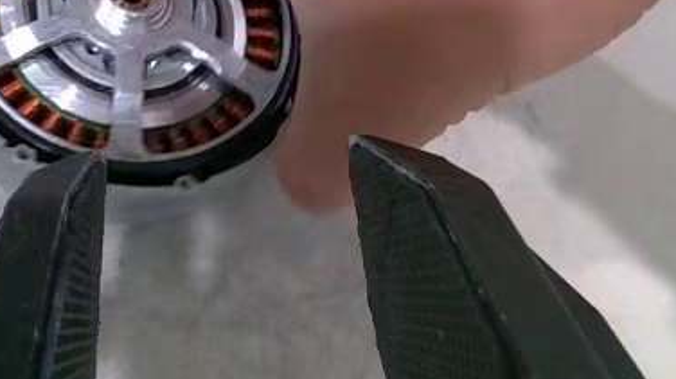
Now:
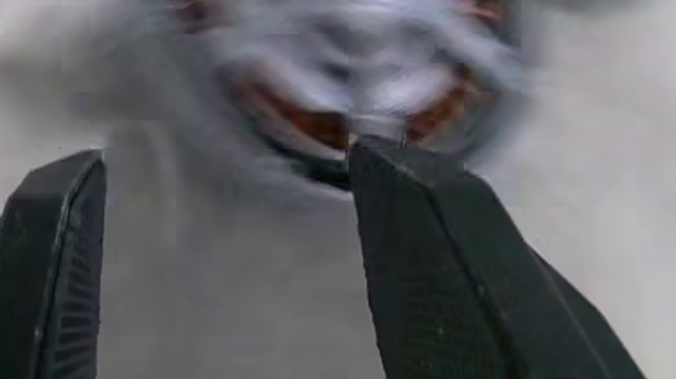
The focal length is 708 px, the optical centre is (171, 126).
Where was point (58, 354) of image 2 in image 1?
on the gripper
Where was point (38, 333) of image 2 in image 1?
on the gripper
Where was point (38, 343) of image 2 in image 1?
on the gripper
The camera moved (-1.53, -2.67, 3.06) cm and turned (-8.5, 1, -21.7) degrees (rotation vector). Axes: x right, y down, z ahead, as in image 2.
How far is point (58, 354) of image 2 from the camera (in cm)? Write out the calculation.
In image 1: it moves with the camera, so can't triangulate
Depth ≈ 6.7 cm
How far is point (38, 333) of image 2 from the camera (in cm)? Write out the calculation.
In image 1: it moves with the camera, so can't triangulate
Depth ≈ 6.4 cm
